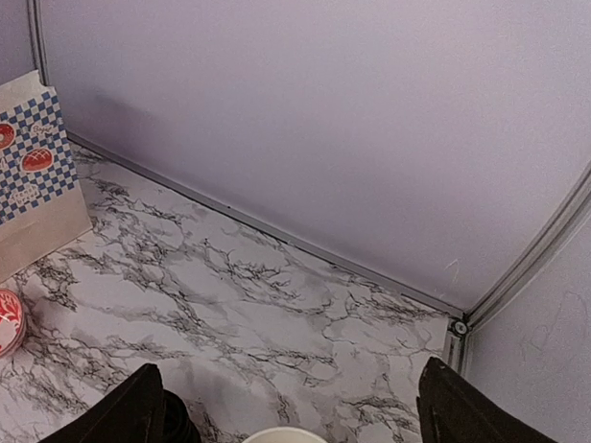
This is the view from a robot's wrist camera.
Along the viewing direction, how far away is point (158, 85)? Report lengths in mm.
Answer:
Around 568 millimetres
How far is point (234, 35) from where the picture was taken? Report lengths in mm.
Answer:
Around 455 millimetres
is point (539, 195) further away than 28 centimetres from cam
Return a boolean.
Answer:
True
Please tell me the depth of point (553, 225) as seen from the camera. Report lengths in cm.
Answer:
Around 39.6 centimetres
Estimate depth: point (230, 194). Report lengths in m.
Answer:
Around 0.654 metres
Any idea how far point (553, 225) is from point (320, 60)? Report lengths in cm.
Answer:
Around 42.6 centimetres
